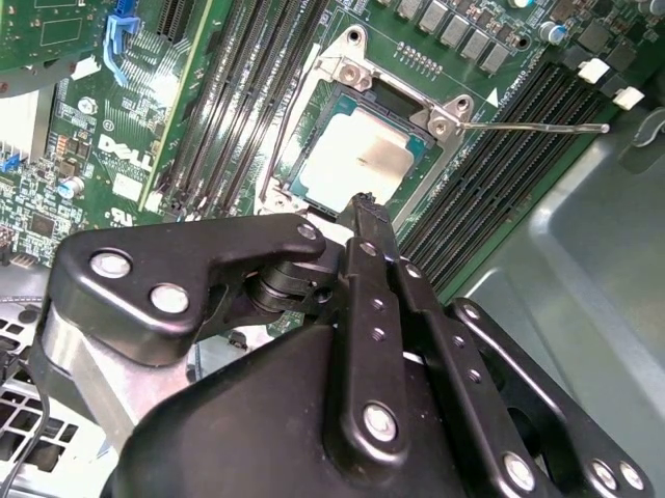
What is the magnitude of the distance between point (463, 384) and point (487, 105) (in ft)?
0.464

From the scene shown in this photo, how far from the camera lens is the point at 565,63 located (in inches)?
6.07

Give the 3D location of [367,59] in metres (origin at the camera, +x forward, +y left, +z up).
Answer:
(0.173, -0.015, 0.079)

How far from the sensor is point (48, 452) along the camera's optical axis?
0.223 meters

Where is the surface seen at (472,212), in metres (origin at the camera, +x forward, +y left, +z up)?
(0.208, -0.071, 0.017)

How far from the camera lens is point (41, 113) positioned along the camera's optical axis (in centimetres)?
18.3

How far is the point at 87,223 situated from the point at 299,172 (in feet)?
0.398

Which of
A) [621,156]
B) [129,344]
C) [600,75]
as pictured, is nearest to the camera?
[129,344]

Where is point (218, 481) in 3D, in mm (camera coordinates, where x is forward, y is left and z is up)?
(51, 14, -29)

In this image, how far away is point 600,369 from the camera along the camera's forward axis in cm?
14.3

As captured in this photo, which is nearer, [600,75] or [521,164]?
[600,75]

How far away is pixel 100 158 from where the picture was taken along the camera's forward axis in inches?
7.86

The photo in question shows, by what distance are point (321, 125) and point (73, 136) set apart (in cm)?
11.9

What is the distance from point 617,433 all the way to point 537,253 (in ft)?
0.287

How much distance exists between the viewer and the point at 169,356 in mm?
70

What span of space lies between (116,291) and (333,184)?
139 millimetres

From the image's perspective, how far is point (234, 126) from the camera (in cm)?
18.7

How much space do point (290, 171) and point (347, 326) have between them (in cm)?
12.8

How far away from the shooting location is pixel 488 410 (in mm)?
79

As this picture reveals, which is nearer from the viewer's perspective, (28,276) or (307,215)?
(307,215)

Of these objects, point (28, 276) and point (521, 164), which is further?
point (28, 276)

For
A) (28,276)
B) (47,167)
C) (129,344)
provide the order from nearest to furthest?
(129,344)
(47,167)
(28,276)

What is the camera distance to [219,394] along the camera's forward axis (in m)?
0.062
